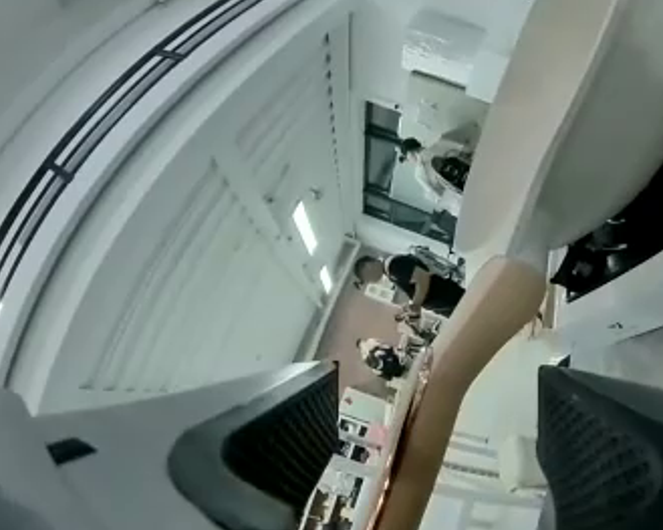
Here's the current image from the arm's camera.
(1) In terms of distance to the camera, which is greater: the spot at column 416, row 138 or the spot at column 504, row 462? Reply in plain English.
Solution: I'd go with the spot at column 416, row 138.
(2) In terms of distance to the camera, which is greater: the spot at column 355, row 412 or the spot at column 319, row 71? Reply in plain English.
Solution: I'd go with the spot at column 355, row 412.
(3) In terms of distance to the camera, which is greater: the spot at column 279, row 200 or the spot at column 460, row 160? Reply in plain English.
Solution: I'd go with the spot at column 279, row 200.
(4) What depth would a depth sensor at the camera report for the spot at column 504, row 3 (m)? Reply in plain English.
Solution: Somewhere near 1.53 meters.
